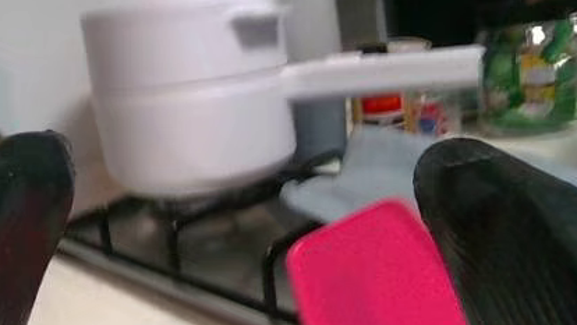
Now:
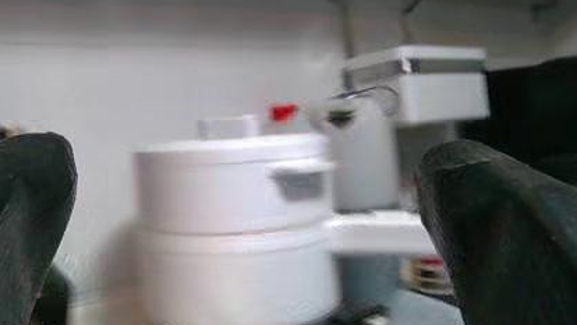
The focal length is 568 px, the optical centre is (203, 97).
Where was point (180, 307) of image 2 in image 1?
[145, 163]
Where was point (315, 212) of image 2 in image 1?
[271, 59]
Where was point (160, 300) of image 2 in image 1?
[124, 161]
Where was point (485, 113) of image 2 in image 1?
out of view
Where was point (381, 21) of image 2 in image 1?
out of view
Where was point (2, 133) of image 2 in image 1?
out of view
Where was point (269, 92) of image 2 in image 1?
out of view
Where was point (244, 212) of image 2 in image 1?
[203, 61]
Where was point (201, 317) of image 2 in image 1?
[167, 169]
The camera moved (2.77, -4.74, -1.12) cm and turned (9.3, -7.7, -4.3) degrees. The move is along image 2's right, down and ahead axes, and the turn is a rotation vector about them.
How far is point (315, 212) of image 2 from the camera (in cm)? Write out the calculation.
In image 1: (271, 59)
Lens distortion: small
Without the rotation = (271, 59) rotated by (-9.3, 7.7, 4.3) degrees = (350, 160)
Shift in y = 160 - 212 = -52 px
Pixels from centre = 160 - 97 = 63 px
Depth = (focal length * move down - pixels from centre * move ahead) / shift = (568 * (-4.74) - 63 * (-1.12)) / (-52) = (-2692.32 - (-70.56)) / (-52) = -2621.76 / (-52) = 50.4 cm
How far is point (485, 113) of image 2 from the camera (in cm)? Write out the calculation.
In image 1: out of view, so can't triangulate
Depth ~ 95.7 cm
